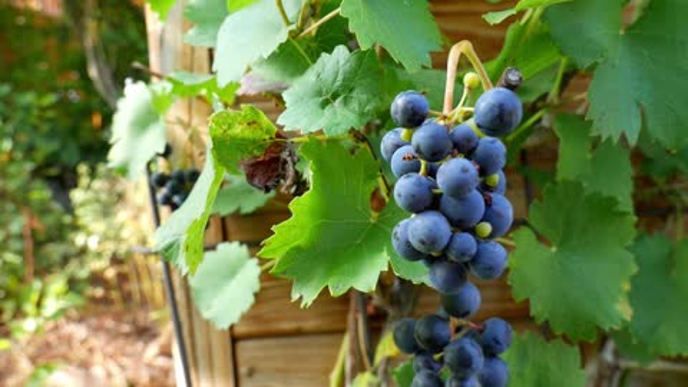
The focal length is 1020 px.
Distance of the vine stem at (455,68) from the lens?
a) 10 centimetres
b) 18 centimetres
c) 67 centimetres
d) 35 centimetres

d

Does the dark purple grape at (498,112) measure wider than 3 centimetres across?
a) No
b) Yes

a

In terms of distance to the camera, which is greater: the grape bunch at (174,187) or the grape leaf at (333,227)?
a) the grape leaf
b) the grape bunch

b

